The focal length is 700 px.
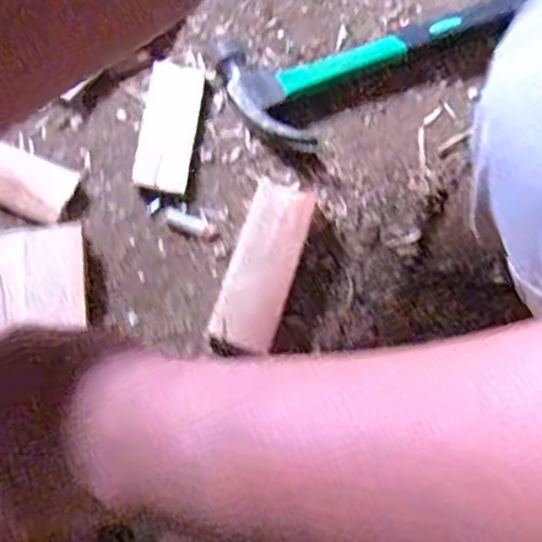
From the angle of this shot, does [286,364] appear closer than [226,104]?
Yes

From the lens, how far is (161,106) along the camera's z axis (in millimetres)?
458

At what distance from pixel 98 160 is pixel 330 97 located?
16.0 centimetres

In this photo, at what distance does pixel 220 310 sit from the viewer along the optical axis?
1.351 ft

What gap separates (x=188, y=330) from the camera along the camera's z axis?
1.387ft

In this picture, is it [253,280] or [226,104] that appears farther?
[226,104]

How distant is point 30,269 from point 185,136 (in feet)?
0.431

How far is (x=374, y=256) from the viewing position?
0.439 m

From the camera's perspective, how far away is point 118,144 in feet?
1.483

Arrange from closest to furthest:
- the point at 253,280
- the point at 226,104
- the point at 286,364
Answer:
1. the point at 286,364
2. the point at 253,280
3. the point at 226,104

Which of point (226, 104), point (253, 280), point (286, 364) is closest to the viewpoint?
point (286, 364)

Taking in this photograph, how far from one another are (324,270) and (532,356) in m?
0.229

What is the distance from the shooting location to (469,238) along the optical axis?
0.443m

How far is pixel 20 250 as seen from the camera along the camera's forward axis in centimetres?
41.9

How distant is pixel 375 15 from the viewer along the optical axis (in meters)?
0.496

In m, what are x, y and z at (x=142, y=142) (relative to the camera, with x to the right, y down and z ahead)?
(-0.084, -0.085, 0.446)

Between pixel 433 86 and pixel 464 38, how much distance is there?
40 millimetres

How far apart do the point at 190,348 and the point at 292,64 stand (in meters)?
0.207

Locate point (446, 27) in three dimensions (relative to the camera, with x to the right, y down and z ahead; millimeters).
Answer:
(121, -170, 477)

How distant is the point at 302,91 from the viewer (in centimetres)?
45.6

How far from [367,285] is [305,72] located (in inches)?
5.86

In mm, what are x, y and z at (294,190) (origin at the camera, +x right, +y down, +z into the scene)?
(14, -52, 439)
